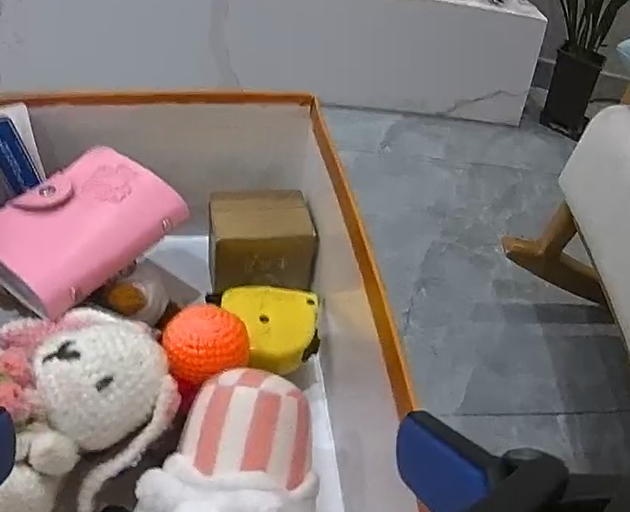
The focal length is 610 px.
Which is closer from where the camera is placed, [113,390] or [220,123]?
[113,390]

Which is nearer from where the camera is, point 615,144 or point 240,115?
point 240,115

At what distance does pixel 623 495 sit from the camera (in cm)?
7.6

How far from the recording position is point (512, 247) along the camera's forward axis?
91.6cm

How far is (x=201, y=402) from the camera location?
8.98 inches

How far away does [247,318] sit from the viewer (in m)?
0.305

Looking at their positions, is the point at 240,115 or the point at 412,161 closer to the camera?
the point at 240,115

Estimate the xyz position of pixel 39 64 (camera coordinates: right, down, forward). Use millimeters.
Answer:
(-611, -442, 1240)

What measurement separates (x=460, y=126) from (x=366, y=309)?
4.061 feet

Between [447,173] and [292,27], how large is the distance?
448 mm

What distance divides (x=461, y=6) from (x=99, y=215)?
3.836 ft

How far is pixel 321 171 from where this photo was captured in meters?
0.328

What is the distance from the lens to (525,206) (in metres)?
1.200

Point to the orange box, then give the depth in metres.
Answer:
(361, 242), 0.258 metres

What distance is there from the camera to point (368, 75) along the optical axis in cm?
133.8

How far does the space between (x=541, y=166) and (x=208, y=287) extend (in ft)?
3.739

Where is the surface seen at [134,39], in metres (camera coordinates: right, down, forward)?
(-0.380, -0.475, 1.233)

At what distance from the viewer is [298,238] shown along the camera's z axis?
0.337m
